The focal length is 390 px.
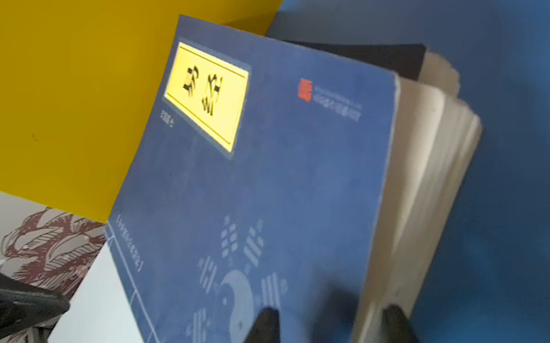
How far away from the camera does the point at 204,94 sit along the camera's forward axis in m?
0.20

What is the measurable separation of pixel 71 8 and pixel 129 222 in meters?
0.12

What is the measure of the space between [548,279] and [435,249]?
0.04m

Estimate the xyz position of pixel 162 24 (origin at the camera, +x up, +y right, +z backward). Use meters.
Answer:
(0.087, -0.069, -0.244)

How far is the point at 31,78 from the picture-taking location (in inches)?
8.66

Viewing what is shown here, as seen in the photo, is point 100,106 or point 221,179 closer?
point 221,179

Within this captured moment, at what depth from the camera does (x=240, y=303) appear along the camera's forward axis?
0.498ft

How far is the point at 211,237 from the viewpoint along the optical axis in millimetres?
175

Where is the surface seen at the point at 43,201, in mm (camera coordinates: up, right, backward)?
(-12, -126, -243)

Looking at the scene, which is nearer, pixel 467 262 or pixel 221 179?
pixel 467 262

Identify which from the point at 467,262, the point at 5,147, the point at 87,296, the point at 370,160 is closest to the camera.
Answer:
the point at 370,160

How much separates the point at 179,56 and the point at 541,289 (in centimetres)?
20.7

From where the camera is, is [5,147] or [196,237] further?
[5,147]

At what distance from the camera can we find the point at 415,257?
5.01 inches

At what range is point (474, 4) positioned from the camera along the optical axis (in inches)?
6.22

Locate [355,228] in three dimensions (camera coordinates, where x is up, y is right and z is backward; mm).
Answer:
(-15, 23, -113)

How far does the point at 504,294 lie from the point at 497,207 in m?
0.03

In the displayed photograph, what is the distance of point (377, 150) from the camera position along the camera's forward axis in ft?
0.35

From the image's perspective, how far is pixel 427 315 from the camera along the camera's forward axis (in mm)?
136

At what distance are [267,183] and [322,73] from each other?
0.144 feet

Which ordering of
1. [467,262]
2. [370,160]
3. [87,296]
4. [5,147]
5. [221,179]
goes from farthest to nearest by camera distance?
[87,296], [5,147], [221,179], [467,262], [370,160]

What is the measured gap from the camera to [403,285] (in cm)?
12.7

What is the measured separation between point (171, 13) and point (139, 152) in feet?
0.27
